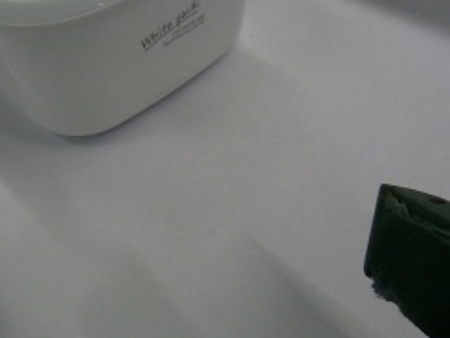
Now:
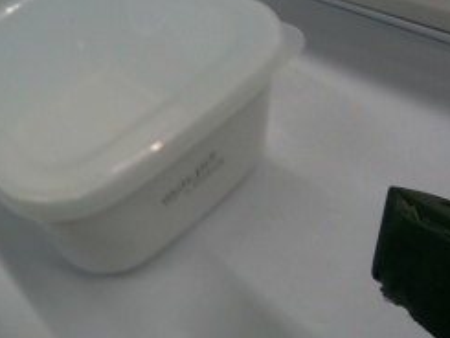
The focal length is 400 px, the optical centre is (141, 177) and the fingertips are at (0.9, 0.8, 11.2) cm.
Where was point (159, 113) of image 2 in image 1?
out of view
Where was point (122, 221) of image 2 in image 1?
[96, 54]
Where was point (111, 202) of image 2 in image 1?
[89, 17]
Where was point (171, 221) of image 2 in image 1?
[146, 80]
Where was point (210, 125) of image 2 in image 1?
out of view
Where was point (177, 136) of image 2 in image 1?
out of view
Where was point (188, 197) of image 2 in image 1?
[166, 51]
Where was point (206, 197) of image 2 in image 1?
[180, 68]
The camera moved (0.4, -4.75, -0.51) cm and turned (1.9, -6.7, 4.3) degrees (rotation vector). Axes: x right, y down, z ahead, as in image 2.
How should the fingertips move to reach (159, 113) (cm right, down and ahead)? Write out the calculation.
Match in image 1: out of view, so can't triangulate
Depth: about 12.3 cm
Right of the camera = (x - centre x) * depth / focal length = (159 - 141) * 12.3 / 400 = 0.6 cm
Down from the camera = (y - centre y) * depth / focal length = (113 - 177) * 12.3 / 400 = -2.0 cm
From the fingertips = (right, down, depth) - fingertips = (0.6, -2.0, 12.3) - (0.9, 0.8, 11.2) = (-0.3, -2.8, 1.1) cm
If I closed now, would that point be between the fingertips? no
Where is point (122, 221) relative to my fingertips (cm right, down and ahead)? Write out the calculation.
Match in image 1: (96, 54)
Lens distortion: small
With the camera's turn undone = (96, 54) rotated by (-1.9, 6.7, -4.3) degrees = (135, 71)
Parallax in y = 71 - 221 = -150 px
Pixels from centre = 71 - 177 = -106 px
Depth = (focal length * move down - pixels from centre * move ahead) / parallax = (400 * (-4.75) - (-106) * (-0.51)) / (-150) = (-1900 - 54.06) / (-150) = -1954.06 / (-150) = 13.0 cm
Right of the camera = (x - centre x) * depth / focal length = (122 - 141) * 13.0 / 400 = -0.6 cm
Down from the camera = (y - centre y) * depth / focal length = (221 - 177) * 13.0 / 400 = 1.4 cm
From the fingertips = (right, down, depth) - fingertips = (-0.6, 1.4, 13.0) - (0.9, 0.8, 11.2) = (-1.5, 0.6, 1.8) cm
If I closed now, would that point be between the fingertips? no
